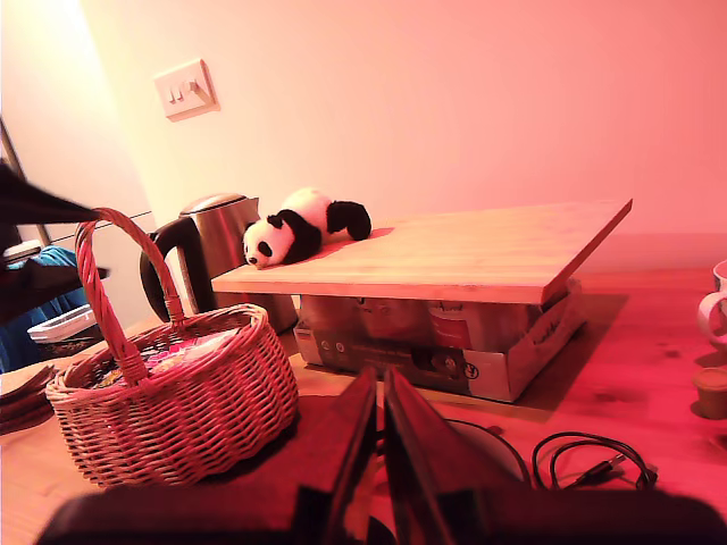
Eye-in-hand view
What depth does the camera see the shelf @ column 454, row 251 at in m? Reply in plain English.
The depth of the shelf @ column 454, row 251 is 0.564 m.
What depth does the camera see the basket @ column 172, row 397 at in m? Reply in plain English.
The depth of the basket @ column 172, row 397 is 0.431 m.
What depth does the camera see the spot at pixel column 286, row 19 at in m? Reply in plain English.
The depth of the spot at pixel column 286, row 19 is 0.895 m.
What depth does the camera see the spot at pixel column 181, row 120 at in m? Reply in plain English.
The depth of the spot at pixel column 181, row 120 is 1.101 m.
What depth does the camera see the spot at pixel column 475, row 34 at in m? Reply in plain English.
The depth of the spot at pixel column 475, row 34 is 0.761 m.
